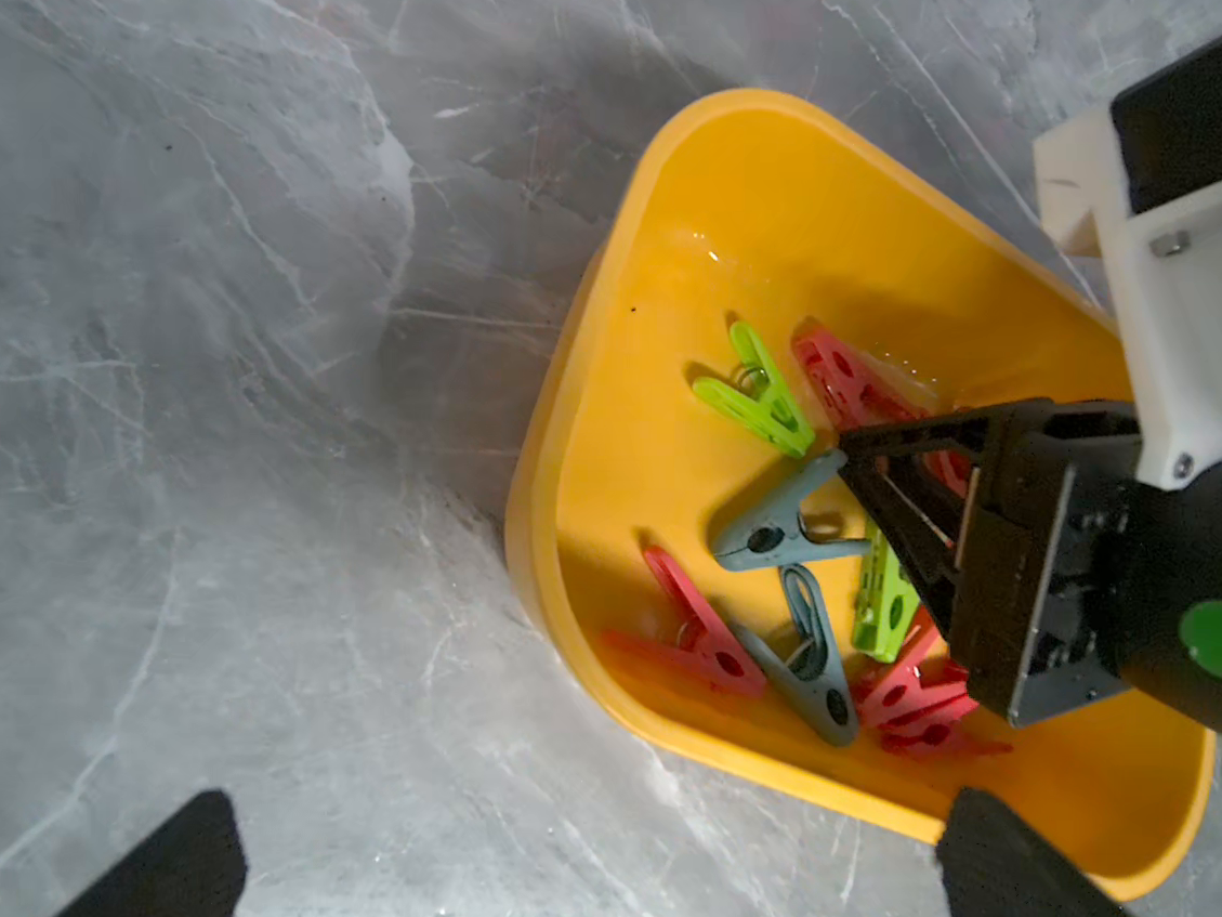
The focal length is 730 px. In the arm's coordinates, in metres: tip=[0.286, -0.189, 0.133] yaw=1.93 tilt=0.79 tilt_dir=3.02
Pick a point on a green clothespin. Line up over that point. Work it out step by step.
Green clothespin: pixel (751, 401)
Where the gripper would land: (423, 699)
Gap right in the picture: about 0.103 m
Gap up in the picture: about 0.085 m
Picture right, in the arm's axes = (cos(yaw), sin(yaw)) = (cos(1.93), sin(1.93)) = (-0.352, 0.936)
Picture up, in the arm's axes = (-sin(yaw), cos(yaw)) = (-0.936, -0.352)
Move = gap right * picture right + gap up * picture up = 0.103 * (-0.352, 0.936) + 0.085 * (-0.936, -0.352) = (-0.116, 0.066) m
Target = tip + move = (0.286, -0.189) + (-0.116, 0.066) = (0.170, -0.123) m
Distance to move = sqrt((-0.116)^2 + 0.066^2) = 0.133 m
Lined up before the move (within 0.02 m)? 0.133 >= 0.02, so no
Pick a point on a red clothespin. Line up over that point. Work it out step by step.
Red clothespin: pixel (708, 649)
Where the gripper would land: (423, 699)
Gap right in the picture: about 0.085 m
Gap up in the picture: about 0.010 m
Picture right, in the arm's axes = (cos(yaw), sin(yaw)) = (cos(1.93), sin(1.93)) = (-0.352, 0.936)
Picture up, in the arm's axes = (-sin(yaw), cos(yaw)) = (-0.936, -0.352)
Move = gap right * picture right + gap up * picture up = 0.085 * (-0.352, 0.936) + 0.010 * (-0.936, -0.352) = (-0.039, 0.076) m
Target = tip + move = (0.286, -0.189) + (-0.039, 0.076) = (0.247, -0.113) m
Distance to move = sqrt((-0.039)^2 + 0.076^2) = 0.085 m
Lined up before the move (within 0.02 m)? 0.085 >= 0.02, so no
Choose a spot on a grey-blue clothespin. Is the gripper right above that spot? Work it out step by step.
Grey-blue clothespin: pixel (765, 536)
Where the gripper would land: (423, 699)
Gap right in the picture: about 0.108 m
Gap up in the picture: about 0.043 m
Picture right, in the arm's axes = (cos(yaw), sin(yaw)) = (cos(1.93), sin(1.93)) = (-0.352, 0.936)
Picture up, in the arm's axes = (-sin(yaw), cos(yaw)) = (-0.936, -0.352)
Move = gap right * picture right + gap up * picture up = 0.108 * (-0.352, 0.936) + 0.043 * (-0.936, -0.352) = (-0.078, 0.086) m
Target = tip + move = (0.286, -0.189) + (-0.078, 0.086) = (0.208, -0.103) m
Distance to move = sqrt((-0.078)^2 + 0.086^2) = 0.116 m
Lined up (within 0.02 m)? 0.116 >= 0.02, so no
